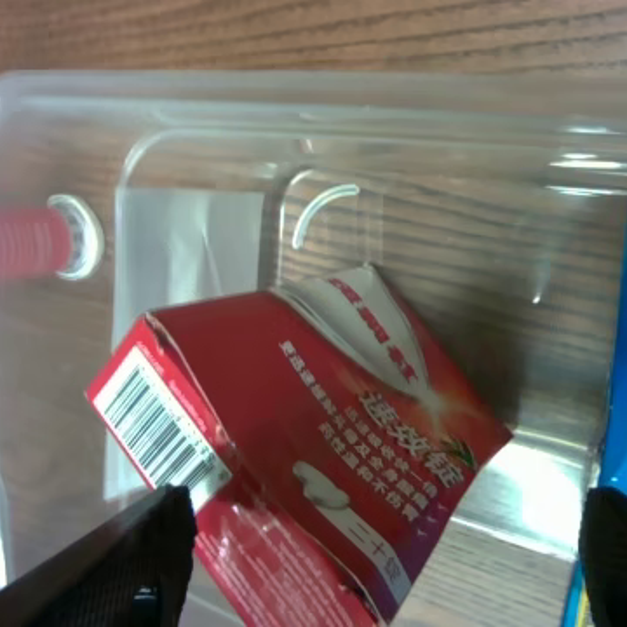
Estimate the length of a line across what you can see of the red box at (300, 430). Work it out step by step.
True size ≈ 6.8 cm
Endpoints: (199, 303), (415, 574)
Size in pixels = √((415 - 199)² + (574 - 303)²) = 347 px
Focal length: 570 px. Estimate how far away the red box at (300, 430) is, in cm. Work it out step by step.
Distance from the camera = focal length · true size / size in pixels = 570 · 6.8 / 347 = 11.2 cm
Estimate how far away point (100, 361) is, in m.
0.247
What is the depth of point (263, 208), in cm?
20.1
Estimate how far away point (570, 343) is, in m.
0.167
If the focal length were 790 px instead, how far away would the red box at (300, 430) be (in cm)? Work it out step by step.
Distance from the camera = focal length · true size / size in pixels = 790 · 6.8 / 347 = 15.5 cm
